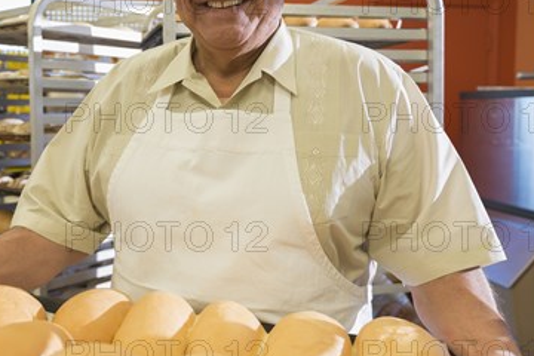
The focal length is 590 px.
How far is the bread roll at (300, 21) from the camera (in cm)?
233.8
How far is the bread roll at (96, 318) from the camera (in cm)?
85.5
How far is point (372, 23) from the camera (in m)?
2.23
